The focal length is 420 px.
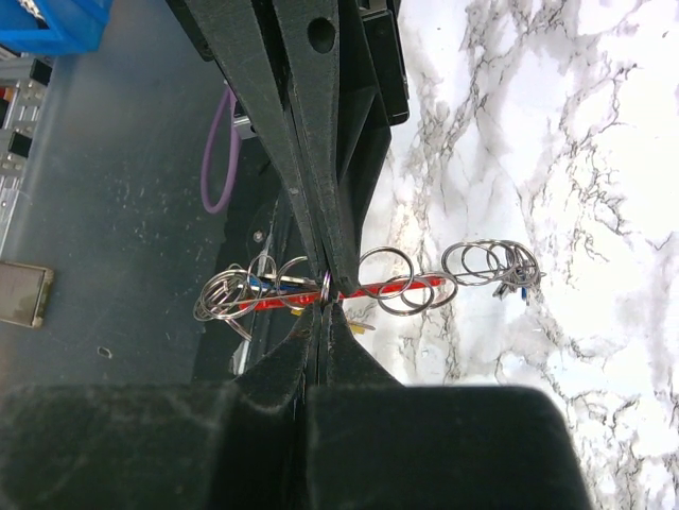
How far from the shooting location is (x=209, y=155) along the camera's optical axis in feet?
1.616

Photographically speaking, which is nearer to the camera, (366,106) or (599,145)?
(366,106)

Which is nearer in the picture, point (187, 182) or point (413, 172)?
point (413, 172)

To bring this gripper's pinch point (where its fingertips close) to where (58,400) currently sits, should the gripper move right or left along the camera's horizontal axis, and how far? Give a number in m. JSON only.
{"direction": "left", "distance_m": 0.017}

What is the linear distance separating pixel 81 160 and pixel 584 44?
2.033ft

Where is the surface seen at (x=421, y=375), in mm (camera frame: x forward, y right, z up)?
(367, 70, -104)

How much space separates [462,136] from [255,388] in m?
0.368

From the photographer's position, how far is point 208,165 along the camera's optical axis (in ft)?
1.612

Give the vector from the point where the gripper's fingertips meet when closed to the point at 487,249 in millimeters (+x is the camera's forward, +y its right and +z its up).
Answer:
(210, 131, 27)

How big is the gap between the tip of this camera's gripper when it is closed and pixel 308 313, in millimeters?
17

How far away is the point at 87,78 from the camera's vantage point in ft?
1.981

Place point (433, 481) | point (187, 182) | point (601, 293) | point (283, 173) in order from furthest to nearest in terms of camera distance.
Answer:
point (187, 182), point (601, 293), point (283, 173), point (433, 481)

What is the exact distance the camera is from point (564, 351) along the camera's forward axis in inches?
13.03

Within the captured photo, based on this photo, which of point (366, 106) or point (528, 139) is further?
point (528, 139)

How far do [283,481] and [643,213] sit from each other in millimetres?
371

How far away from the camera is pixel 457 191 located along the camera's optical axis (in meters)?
0.384

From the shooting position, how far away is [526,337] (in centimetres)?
34.3

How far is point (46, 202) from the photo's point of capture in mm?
587

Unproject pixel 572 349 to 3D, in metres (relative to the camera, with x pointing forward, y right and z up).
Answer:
(0.329, 0.183, -0.073)

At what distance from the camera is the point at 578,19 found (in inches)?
14.68

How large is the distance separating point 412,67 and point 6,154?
598 mm

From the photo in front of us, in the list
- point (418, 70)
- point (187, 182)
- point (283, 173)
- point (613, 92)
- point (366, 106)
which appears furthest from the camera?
point (187, 182)

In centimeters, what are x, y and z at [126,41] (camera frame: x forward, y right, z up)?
(58.6, -30.7, 30.6)

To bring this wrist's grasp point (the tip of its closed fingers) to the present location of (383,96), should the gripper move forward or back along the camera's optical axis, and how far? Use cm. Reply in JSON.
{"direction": "forward", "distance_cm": 2.1}

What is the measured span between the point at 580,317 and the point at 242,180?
0.360m

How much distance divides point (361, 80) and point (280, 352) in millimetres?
109

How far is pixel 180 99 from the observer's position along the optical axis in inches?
20.77
